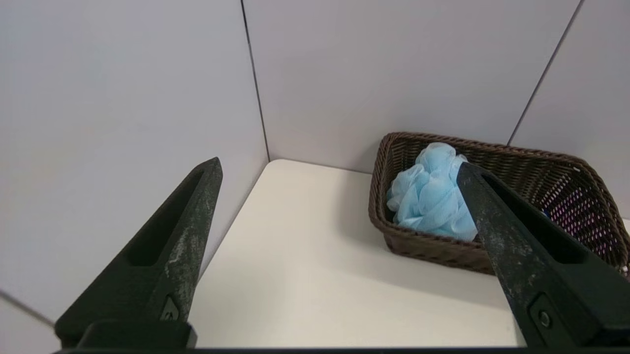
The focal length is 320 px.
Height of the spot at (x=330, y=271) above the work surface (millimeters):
0
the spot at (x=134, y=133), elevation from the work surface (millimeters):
245
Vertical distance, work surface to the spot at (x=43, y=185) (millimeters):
263
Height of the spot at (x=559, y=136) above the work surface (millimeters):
134
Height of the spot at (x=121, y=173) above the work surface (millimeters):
223
